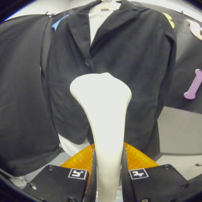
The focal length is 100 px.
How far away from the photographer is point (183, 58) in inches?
17.73

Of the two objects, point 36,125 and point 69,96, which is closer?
point 69,96

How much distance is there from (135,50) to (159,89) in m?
0.131

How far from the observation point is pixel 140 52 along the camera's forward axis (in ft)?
0.665

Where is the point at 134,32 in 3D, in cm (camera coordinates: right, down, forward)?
(7.8, -20.0, 18.3)

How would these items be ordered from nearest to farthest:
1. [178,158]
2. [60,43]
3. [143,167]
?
[143,167] < [178,158] < [60,43]

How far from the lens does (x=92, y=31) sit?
0.757 ft

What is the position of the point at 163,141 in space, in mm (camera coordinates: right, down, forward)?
(171, 129, 215)

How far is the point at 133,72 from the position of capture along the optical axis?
22.4 cm

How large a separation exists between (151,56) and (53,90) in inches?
12.59

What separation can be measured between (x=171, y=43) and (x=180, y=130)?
1.043 ft

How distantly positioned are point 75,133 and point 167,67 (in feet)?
1.253

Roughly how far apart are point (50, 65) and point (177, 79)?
773mm

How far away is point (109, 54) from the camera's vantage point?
0.225 m

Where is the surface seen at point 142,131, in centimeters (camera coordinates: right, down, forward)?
(12.1, 10.5, 26.7)

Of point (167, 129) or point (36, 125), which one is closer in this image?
point (167, 129)

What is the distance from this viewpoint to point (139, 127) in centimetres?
26.0

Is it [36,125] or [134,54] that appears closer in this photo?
[134,54]

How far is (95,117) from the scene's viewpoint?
0.127 meters

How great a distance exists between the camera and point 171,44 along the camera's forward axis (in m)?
0.167

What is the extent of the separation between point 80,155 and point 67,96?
0.778 feet

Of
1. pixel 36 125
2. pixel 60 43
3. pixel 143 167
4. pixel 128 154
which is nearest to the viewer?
pixel 143 167

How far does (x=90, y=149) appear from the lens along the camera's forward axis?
0.378ft
